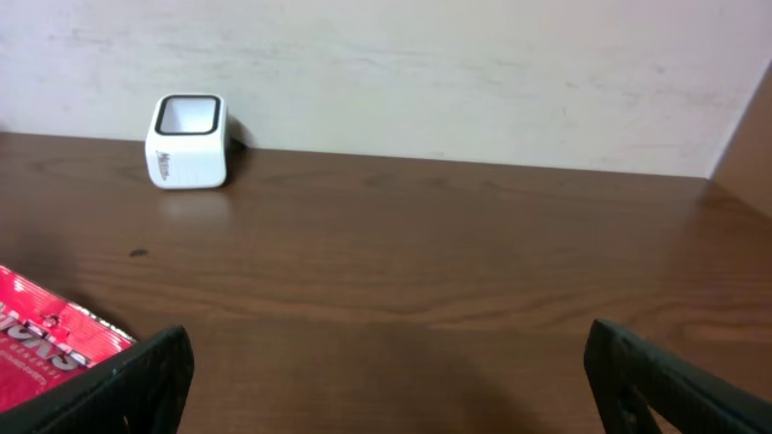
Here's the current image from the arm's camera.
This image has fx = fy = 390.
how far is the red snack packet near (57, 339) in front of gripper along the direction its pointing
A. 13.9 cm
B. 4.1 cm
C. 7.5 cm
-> A
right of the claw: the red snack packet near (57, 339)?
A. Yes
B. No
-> B
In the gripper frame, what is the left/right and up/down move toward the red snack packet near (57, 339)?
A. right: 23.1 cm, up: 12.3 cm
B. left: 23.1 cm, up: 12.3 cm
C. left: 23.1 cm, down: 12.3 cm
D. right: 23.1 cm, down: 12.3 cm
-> C
